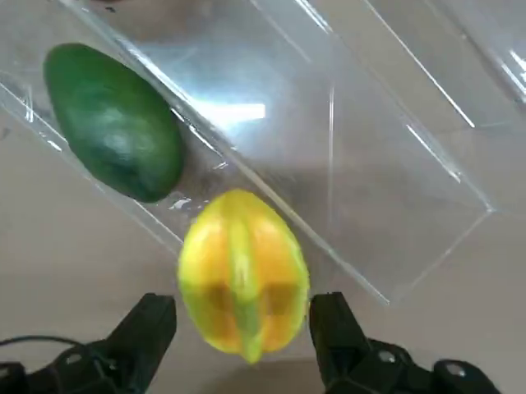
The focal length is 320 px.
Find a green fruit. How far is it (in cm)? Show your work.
Pixel: (116, 122)
Opposite edges: (47, 55), (176, 184)
Apparent size = √((176 - 47)² + (184 - 55)²) = 182 px
Real size ≈ 9.5 cm
Distance from the camera = focal length × real size / apparent size = 320 × 9.5 / 182 = 16.7 cm
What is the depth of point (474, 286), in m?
0.276
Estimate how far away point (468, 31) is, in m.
0.237
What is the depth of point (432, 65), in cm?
24.0
